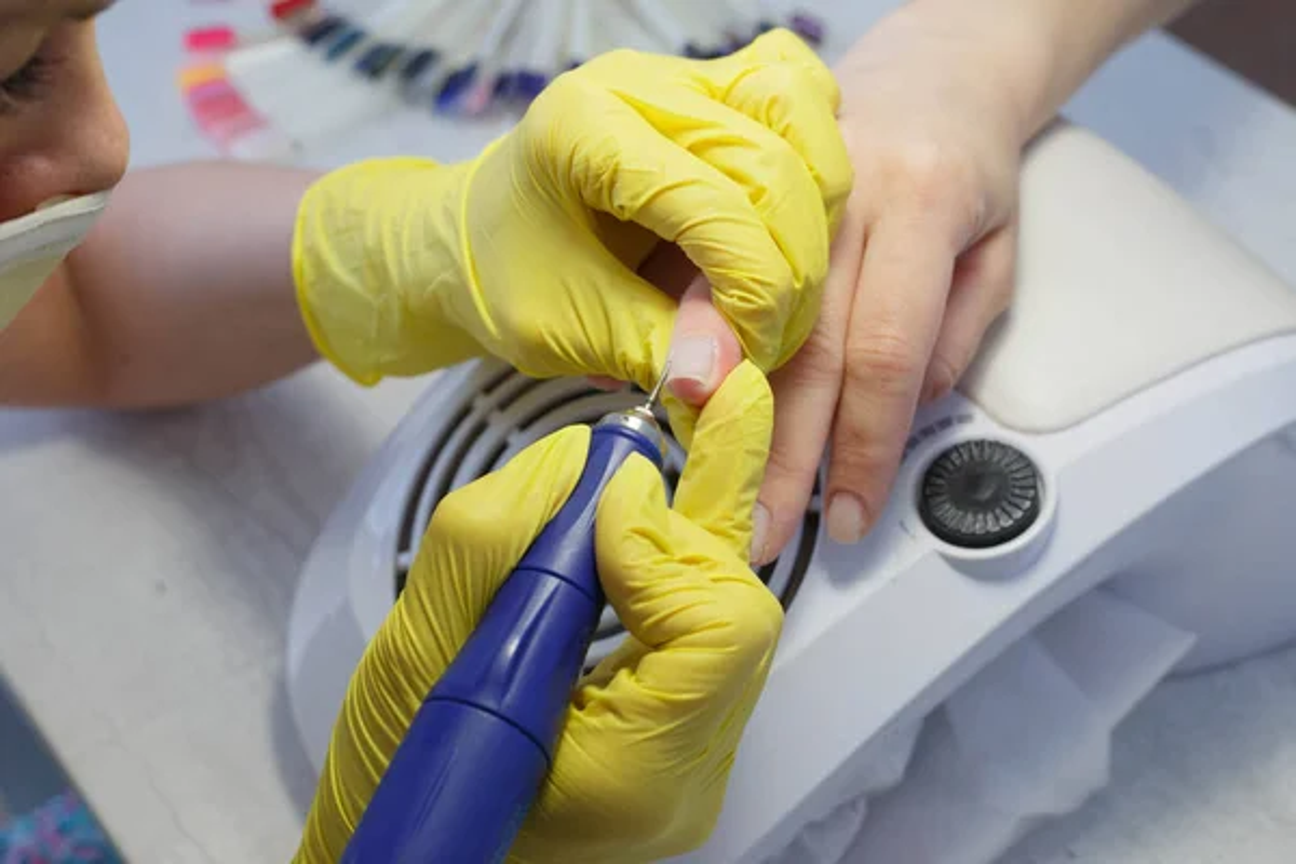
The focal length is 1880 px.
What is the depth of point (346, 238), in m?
0.551
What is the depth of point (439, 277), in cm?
51.7
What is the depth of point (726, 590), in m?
0.437
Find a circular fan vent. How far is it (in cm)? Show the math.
Position in the image: (521, 424)
Edge pixels: (443, 433), (811, 554)
Size in the image = √((811 - 443)² + (554 - 433)²) = 387 px
Actual size ≈ 10.9 cm
Depth = focal length · actual size / size in the image = 1880 · 10.9 / 387 = 53.0 cm
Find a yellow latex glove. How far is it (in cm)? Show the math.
Position in the image: (588, 221)
Edge pixels: (303, 303), (843, 152)
Size in the image = √((843 - 303)² + (303 - 152)²) = 561 px
Actual size ≈ 14.6 cm
Depth = focal length · actual size / size in the image = 1880 · 14.6 / 561 = 48.9 cm
